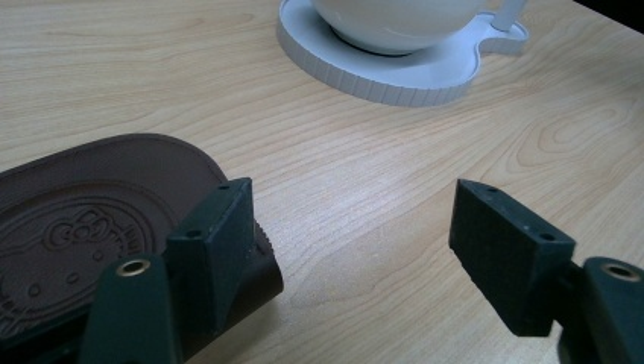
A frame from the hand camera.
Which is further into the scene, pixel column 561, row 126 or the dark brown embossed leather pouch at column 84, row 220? The more distant is pixel column 561, row 126.
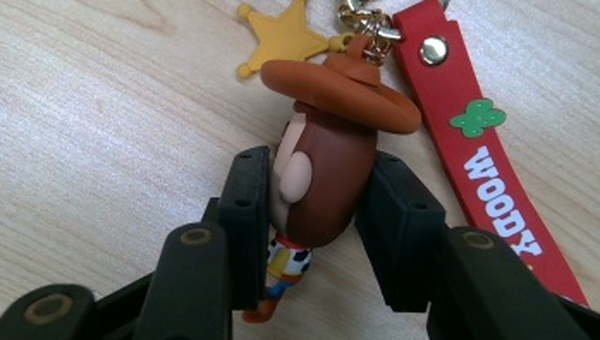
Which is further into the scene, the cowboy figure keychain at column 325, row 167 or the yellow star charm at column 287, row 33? The more distant is the yellow star charm.
